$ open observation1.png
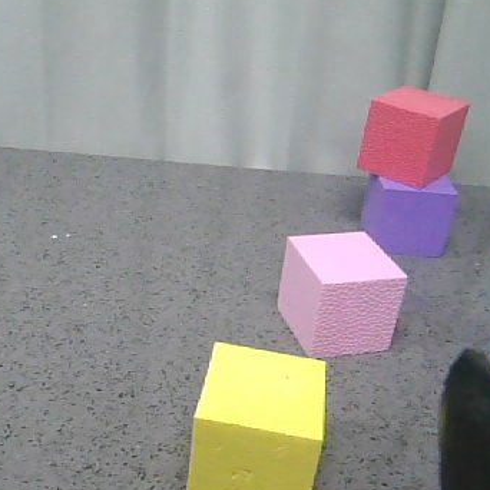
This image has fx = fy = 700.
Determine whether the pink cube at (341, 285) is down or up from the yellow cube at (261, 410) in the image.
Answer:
Up
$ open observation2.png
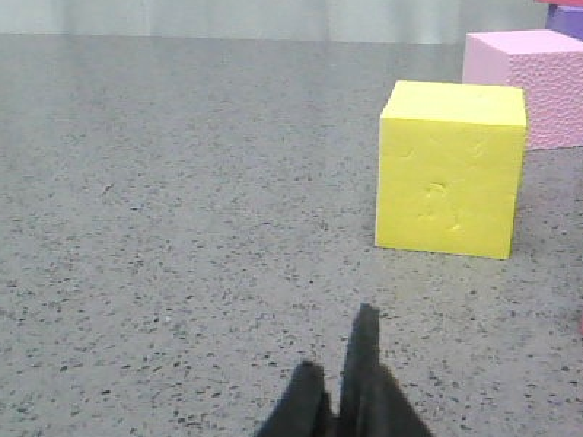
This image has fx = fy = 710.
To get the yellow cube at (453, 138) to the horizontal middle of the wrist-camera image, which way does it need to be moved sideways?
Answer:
Left
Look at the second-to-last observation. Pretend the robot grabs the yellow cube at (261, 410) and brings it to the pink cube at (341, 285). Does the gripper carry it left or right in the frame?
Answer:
Right
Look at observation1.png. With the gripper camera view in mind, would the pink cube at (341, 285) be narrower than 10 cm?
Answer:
Yes
